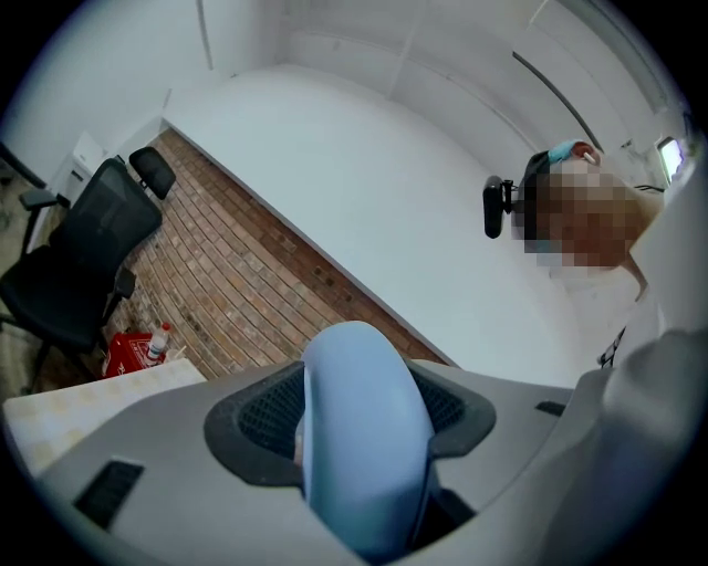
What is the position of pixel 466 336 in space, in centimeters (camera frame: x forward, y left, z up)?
(76.3, -59.2, -29.5)

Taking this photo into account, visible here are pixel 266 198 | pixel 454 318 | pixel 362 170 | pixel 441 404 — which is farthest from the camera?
pixel 362 170

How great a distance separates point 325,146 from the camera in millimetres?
858

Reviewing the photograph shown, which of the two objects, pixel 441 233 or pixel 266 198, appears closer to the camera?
pixel 266 198

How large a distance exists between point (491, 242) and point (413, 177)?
734 mm

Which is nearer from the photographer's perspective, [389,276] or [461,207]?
[389,276]

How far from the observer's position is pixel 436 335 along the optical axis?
2.376 feet

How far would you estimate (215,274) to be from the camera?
0.691 meters

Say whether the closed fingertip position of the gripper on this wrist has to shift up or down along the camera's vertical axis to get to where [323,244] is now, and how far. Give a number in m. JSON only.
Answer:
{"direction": "up", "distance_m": 0.207}

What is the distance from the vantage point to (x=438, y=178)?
1028 mm

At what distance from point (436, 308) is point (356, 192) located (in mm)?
709

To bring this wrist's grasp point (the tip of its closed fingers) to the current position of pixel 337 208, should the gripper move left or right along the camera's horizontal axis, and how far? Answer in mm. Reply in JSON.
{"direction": "left", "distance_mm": 84}

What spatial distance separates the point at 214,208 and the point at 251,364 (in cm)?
88.0

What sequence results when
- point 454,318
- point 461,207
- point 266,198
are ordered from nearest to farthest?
1. point 266,198
2. point 454,318
3. point 461,207

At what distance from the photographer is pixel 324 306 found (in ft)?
2.550

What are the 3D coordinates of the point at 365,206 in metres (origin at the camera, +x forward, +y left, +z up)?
(0.801, -0.059, 0.376)

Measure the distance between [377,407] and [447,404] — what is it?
0.037 meters

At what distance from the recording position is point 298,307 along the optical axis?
749 millimetres

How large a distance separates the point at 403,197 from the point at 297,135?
78.8cm

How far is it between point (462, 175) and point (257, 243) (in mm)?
1638

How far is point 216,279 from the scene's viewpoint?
2.257 ft

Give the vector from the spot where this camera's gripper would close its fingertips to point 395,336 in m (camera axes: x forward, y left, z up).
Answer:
(0.711, -0.205, -0.234)

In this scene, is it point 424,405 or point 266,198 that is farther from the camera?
point 266,198

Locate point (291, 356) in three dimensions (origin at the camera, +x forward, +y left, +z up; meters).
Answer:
(0.689, 0.280, -0.341)

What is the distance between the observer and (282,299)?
2.433 ft

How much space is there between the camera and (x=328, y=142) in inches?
34.43

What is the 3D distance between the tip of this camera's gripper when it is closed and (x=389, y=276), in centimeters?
64.8
